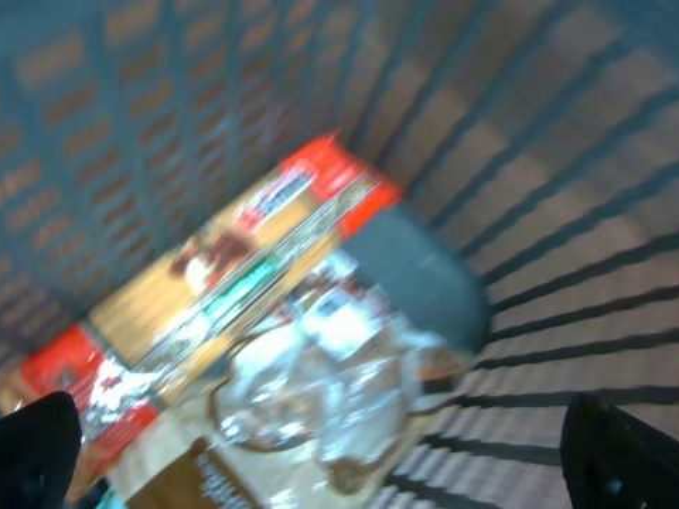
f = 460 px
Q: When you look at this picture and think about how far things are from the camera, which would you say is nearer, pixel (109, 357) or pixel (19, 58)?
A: pixel (19, 58)
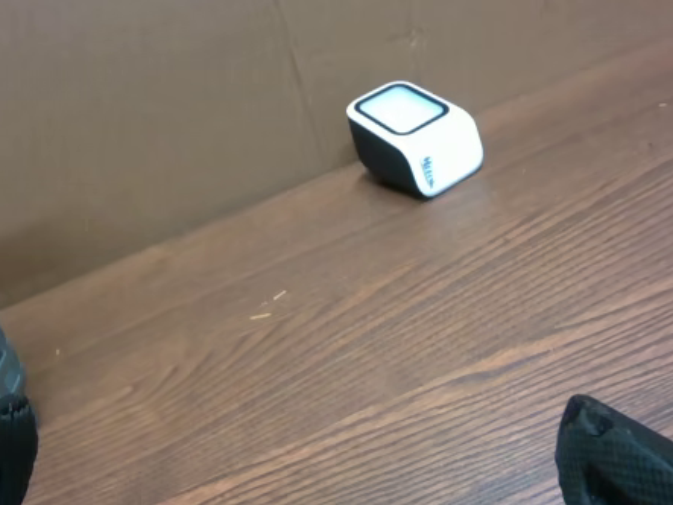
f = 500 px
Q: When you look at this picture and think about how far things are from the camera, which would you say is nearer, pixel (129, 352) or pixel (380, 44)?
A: pixel (129, 352)
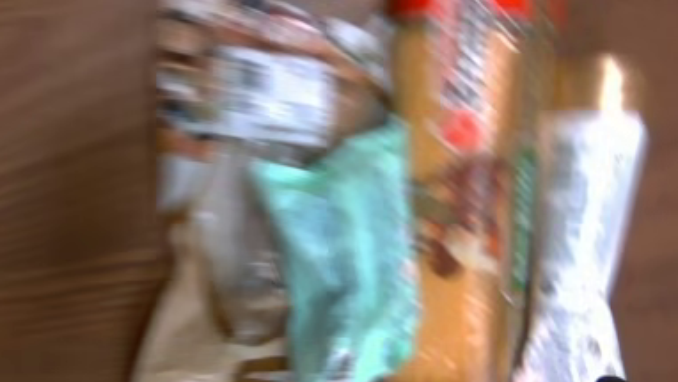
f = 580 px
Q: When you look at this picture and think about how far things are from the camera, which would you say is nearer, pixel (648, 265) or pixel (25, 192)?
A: pixel (25, 192)
